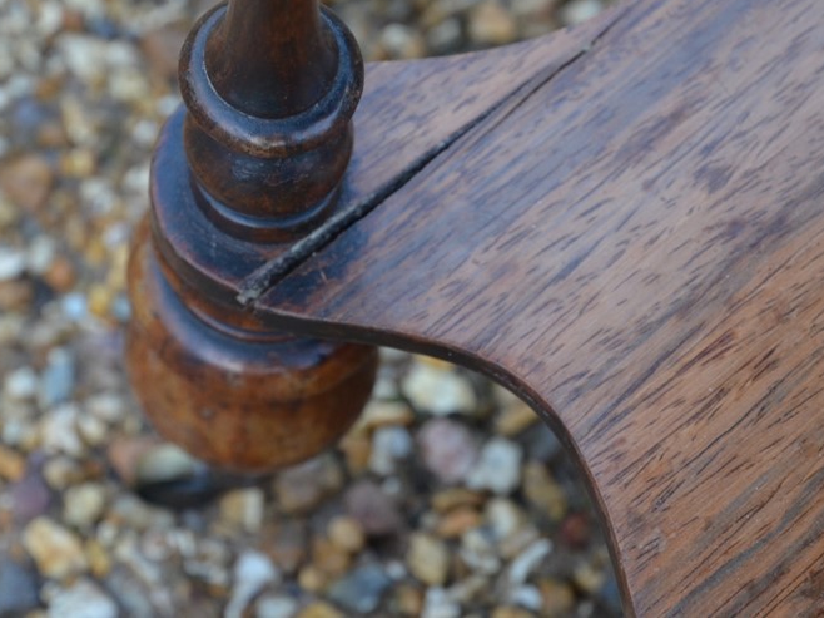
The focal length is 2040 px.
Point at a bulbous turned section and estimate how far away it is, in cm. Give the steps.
Location: (237, 379)
Opposite edges: (129, 331), (347, 429)
Size in pixels = sqrt((347 - 129)^2 + (429 - 331)^2) = 239 px
Physical size ≈ 4.2 cm
Depth = focal length * physical size / size in pixels = 2040 * 4.2 / 239 = 35.8 cm
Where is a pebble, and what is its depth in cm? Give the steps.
Location: (438, 390)
Opposite edges: (405, 380), (476, 403)
Size in pixels = sqrt((476 - 405)^2 + (403 - 380)^2) = 75 px
Physical size ≈ 1.6 cm
Depth = focal length * physical size / size in pixels = 2040 * 1.6 / 75 = 43.5 cm
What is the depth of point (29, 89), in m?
0.487
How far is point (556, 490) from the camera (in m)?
0.439
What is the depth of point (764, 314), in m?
0.301
